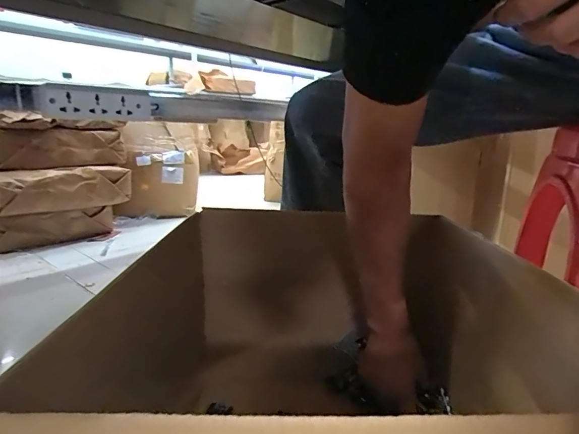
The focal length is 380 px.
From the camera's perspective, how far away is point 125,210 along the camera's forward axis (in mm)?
1709

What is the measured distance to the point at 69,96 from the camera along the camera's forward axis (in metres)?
0.56

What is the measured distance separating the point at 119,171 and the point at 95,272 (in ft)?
1.66

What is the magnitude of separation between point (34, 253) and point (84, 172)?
348 millimetres

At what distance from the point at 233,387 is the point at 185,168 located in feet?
4.68

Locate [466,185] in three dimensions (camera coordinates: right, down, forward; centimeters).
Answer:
(52.1, -9.1, 111.7)

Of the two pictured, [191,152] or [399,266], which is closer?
[399,266]

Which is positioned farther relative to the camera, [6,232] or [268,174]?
[268,174]

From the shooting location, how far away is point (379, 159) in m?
0.37

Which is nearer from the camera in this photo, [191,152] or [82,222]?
[82,222]

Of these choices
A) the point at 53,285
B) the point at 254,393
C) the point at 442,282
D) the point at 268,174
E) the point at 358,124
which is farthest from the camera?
the point at 268,174

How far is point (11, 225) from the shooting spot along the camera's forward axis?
4.572ft

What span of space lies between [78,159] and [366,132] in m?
1.53

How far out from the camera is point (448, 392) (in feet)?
1.78

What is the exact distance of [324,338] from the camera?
2.211 ft

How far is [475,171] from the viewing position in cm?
109.9

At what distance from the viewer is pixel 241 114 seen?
92.0cm

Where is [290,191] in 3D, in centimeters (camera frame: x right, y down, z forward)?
(0.1, -4.6, 67.2)

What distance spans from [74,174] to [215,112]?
2.885 feet

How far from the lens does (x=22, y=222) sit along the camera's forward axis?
1419 mm

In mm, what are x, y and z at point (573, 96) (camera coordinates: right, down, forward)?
(300, -127, 403)

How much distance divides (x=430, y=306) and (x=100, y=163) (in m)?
1.49

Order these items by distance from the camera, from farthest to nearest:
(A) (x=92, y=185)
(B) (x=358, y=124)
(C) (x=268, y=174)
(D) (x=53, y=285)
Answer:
(C) (x=268, y=174) → (A) (x=92, y=185) → (D) (x=53, y=285) → (B) (x=358, y=124)
